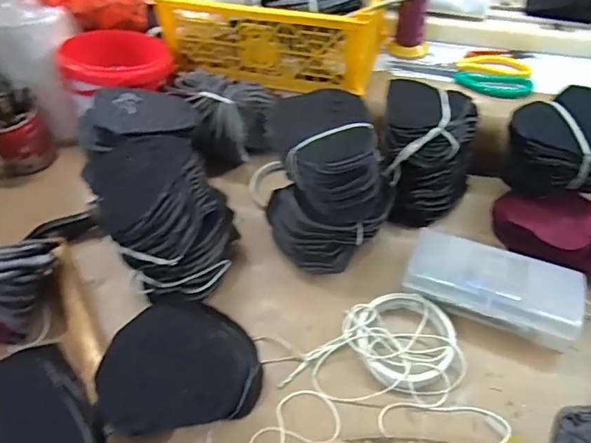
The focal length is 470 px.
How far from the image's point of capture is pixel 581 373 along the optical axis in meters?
0.420

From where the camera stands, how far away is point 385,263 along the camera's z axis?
1.699 ft

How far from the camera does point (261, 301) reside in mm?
483

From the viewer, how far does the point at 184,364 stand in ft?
1.257

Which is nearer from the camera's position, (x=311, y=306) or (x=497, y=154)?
(x=311, y=306)

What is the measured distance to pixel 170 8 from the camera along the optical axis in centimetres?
58.1

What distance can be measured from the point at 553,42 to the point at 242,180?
1.544 feet

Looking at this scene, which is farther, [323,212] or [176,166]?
[323,212]

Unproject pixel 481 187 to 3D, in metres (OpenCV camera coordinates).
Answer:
(0.224, -0.040, 0.560)

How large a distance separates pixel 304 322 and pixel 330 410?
0.299ft

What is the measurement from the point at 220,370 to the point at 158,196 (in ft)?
0.499

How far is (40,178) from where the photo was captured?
625mm

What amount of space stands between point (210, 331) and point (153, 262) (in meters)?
0.080

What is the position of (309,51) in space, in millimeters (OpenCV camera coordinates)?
(18, -205, 573)

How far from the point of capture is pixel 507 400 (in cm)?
40.6

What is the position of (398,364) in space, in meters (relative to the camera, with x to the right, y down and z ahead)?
(0.092, 0.127, 0.417)

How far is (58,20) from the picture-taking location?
1.909ft

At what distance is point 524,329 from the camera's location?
17.00 inches

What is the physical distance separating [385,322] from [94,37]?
0.468 meters

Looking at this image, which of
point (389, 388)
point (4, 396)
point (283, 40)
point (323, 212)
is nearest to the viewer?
point (4, 396)

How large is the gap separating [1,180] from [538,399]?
0.651m

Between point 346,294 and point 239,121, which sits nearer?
point 346,294

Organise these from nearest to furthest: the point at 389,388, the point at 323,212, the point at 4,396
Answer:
the point at 4,396 < the point at 389,388 < the point at 323,212
